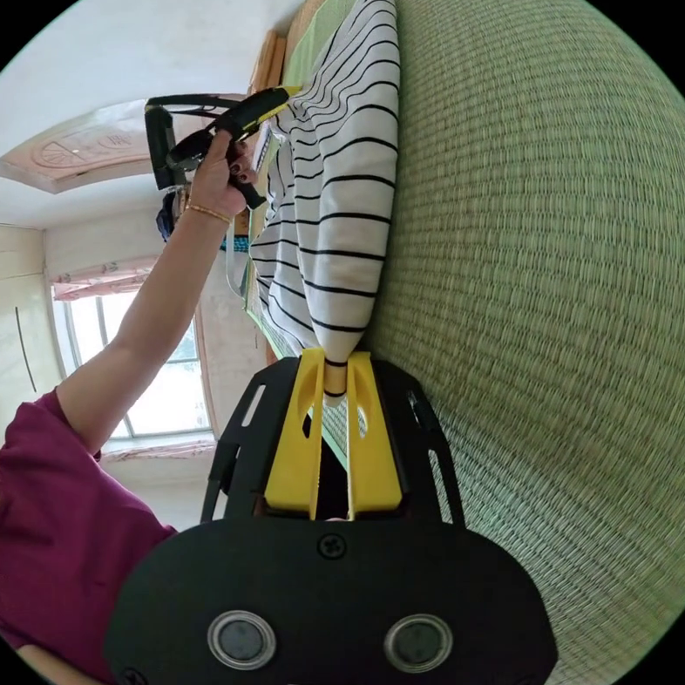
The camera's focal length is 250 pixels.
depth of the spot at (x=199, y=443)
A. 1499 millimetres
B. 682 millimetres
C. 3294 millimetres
C. 3294 millimetres
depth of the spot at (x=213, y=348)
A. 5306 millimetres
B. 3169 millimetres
B. 3169 millimetres
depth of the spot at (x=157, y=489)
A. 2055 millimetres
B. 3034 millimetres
B. 3034 millimetres
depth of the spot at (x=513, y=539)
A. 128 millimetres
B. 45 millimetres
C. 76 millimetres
C. 76 millimetres
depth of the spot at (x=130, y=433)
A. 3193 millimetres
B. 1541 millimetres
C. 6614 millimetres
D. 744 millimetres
A. 3193 millimetres
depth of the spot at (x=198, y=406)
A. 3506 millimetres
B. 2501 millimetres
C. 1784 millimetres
A. 3506 millimetres
